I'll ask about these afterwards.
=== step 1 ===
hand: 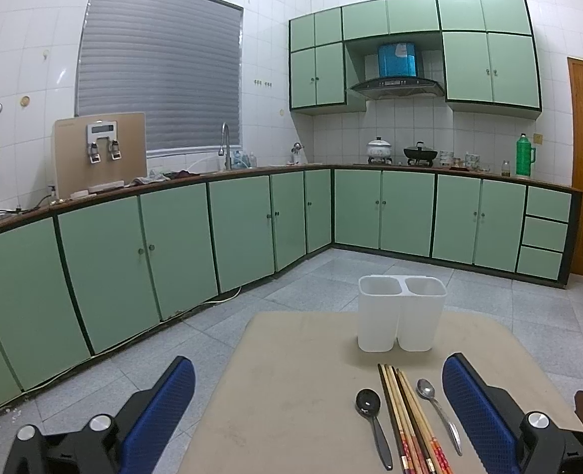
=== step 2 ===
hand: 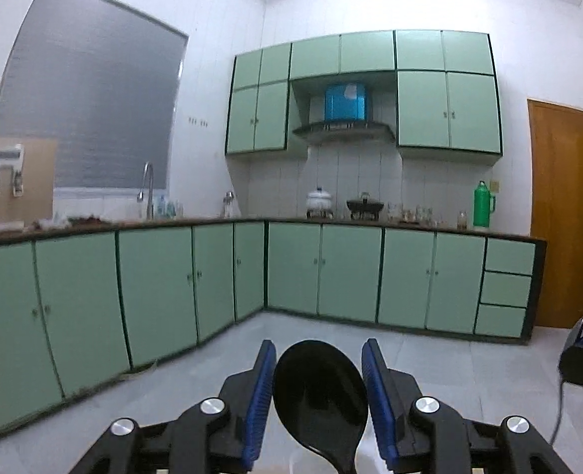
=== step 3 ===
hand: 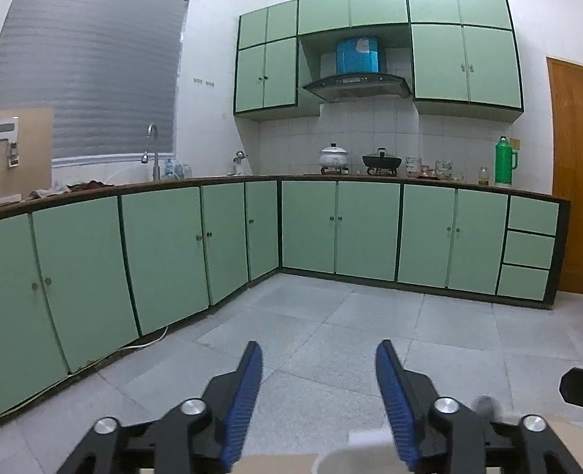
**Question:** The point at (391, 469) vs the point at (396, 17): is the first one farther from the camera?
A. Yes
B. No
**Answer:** B. No

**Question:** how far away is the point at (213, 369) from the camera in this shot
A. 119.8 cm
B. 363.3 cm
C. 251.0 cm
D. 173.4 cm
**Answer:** A. 119.8 cm

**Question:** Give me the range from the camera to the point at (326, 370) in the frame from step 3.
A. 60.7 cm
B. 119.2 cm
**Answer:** B. 119.2 cm

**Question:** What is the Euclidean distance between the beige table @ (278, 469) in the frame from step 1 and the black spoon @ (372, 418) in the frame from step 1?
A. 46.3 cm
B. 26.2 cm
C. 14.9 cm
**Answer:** C. 14.9 cm

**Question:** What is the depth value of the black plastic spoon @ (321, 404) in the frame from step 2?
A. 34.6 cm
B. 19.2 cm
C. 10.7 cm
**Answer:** C. 10.7 cm

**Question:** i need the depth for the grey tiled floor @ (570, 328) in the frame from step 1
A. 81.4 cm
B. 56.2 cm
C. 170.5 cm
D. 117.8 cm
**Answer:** D. 117.8 cm

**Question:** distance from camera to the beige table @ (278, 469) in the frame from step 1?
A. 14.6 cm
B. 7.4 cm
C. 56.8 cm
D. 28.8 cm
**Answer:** D. 28.8 cm

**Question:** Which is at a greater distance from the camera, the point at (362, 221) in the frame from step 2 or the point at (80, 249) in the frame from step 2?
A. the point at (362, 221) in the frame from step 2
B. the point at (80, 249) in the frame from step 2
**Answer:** A. the point at (362, 221) in the frame from step 2

